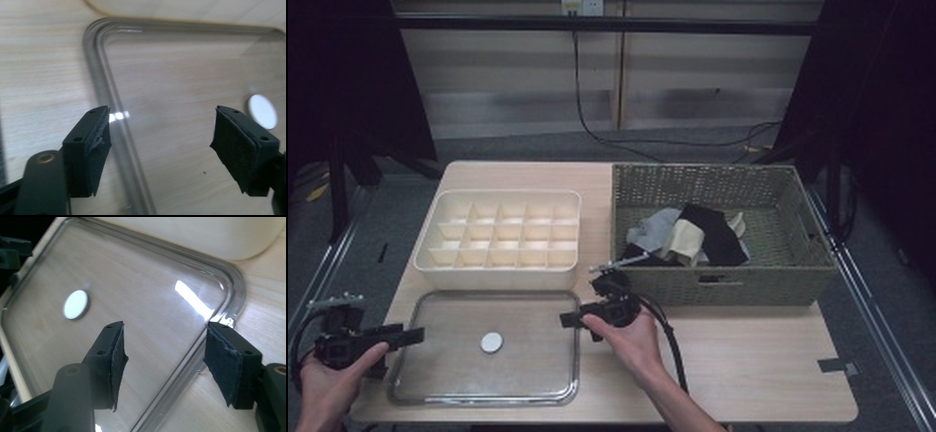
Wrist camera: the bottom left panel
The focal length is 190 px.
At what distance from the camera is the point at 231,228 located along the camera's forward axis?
0.110m

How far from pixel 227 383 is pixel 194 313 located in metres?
0.078

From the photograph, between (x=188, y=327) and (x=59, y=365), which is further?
(x=59, y=365)

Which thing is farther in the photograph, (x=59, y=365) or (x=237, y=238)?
(x=59, y=365)

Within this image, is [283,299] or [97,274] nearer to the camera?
[283,299]

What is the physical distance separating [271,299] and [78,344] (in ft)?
0.572

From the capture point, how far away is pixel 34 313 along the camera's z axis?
0.268m

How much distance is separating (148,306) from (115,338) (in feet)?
0.306

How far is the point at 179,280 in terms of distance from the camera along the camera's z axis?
16.5 cm

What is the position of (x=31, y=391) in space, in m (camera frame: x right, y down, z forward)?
(-0.121, 0.072, 0.213)

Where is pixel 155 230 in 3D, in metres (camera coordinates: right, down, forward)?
(0.011, -0.087, 0.179)

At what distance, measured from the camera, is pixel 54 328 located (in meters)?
0.233

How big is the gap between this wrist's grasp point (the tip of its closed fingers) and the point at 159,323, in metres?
0.050

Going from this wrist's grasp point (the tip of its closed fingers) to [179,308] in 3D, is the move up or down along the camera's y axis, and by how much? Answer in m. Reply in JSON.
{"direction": "up", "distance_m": 0.019}

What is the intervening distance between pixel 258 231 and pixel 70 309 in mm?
188

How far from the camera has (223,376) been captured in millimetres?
80

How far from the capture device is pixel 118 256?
0.710 feet

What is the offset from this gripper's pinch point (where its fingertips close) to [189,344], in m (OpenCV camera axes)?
(0.023, 0.009, 0.030)

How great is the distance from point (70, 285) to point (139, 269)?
0.335 feet

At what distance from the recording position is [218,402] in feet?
0.398

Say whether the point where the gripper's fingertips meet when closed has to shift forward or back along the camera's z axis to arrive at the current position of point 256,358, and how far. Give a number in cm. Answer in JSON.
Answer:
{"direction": "back", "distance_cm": 4.5}

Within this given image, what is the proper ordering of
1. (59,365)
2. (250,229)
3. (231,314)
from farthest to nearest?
(59,365)
(231,314)
(250,229)

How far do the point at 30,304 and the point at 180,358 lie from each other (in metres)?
0.241

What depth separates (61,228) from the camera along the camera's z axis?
31.2 centimetres

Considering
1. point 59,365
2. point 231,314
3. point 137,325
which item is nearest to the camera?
point 231,314

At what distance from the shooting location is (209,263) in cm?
15.4

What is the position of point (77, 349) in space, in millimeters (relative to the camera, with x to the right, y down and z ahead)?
(-67, 26, 201)
